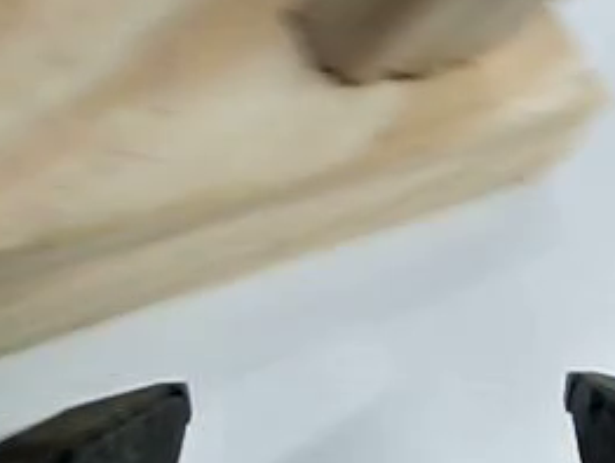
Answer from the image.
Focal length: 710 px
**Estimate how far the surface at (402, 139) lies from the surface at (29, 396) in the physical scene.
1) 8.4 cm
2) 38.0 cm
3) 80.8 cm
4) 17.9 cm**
1

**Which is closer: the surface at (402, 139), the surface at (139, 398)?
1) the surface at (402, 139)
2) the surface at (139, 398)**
2

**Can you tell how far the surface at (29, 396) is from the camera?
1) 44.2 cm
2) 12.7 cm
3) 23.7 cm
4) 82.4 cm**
2

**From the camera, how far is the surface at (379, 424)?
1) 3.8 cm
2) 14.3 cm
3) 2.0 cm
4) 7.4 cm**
2

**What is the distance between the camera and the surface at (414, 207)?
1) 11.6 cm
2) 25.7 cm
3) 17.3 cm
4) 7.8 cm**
3

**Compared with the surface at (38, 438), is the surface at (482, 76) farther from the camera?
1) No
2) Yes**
2

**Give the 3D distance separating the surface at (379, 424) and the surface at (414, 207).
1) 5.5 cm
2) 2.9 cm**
1

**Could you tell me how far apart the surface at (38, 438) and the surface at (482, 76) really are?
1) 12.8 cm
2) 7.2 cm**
1

